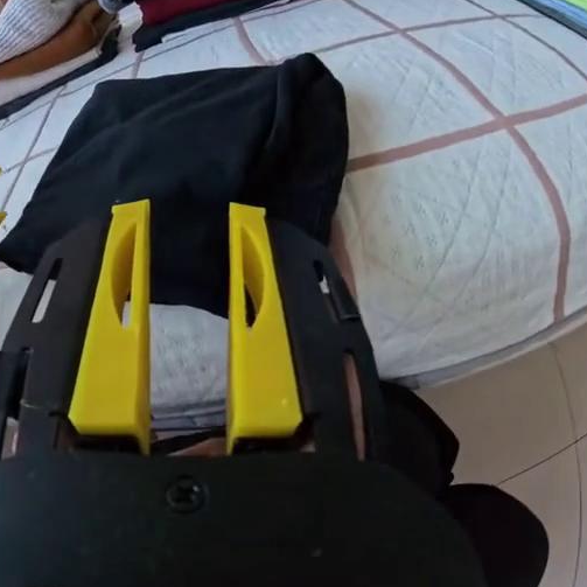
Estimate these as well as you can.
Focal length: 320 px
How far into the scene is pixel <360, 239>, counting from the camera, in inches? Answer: 9.3
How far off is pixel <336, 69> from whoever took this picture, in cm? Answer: 31.7
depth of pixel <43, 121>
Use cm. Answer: 40.5
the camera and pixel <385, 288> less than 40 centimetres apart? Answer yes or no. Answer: Yes.
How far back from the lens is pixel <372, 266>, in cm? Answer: 23.2
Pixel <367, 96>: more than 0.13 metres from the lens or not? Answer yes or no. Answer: Yes.
